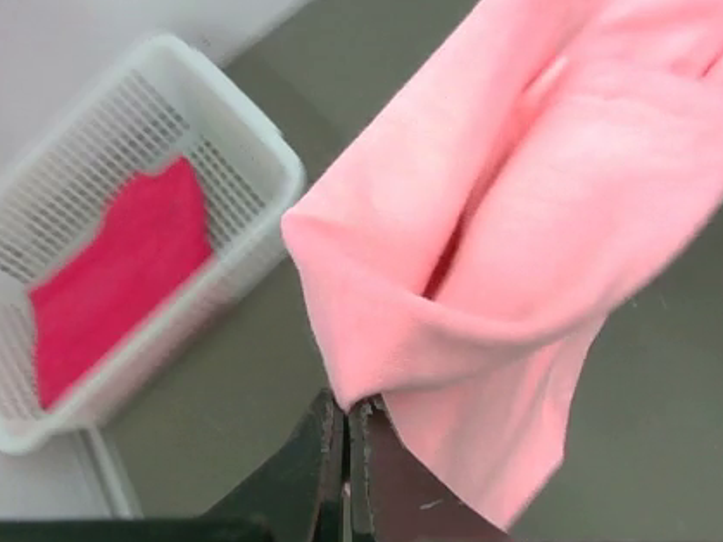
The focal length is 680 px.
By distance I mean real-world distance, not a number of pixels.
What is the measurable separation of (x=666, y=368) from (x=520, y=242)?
383 millimetres

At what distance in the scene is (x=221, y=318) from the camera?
2.080 feet

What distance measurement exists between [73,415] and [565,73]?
50.7cm

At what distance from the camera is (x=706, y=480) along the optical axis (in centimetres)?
46.4

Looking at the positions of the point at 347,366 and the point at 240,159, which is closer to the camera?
the point at 347,366

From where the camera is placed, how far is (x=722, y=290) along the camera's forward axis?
50.6 cm

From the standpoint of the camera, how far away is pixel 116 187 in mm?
715

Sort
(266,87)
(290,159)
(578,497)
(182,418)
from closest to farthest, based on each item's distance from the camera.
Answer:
(578,497)
(290,159)
(182,418)
(266,87)

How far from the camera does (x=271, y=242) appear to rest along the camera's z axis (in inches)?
23.14

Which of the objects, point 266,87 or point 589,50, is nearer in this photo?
point 589,50

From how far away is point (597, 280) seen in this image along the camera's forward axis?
0.172m

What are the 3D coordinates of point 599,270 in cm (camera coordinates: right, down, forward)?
(6.0, 0.0, 17.3)

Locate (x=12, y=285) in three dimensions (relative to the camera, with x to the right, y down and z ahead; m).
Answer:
(-0.373, 0.016, 0.707)

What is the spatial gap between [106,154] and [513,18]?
1.959ft

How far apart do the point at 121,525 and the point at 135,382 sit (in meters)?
0.613

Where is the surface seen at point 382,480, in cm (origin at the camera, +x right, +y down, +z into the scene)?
(0.3, 2.9, 9.1)

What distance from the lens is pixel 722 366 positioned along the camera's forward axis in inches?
19.20

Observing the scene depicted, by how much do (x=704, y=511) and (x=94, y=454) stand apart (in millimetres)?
537

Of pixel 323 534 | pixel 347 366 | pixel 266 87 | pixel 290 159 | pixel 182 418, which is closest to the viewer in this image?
pixel 323 534

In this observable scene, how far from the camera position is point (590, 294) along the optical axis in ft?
0.561

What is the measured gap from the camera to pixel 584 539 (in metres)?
0.033

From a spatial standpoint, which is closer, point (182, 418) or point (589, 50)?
point (589, 50)

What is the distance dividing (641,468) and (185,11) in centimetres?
58.5
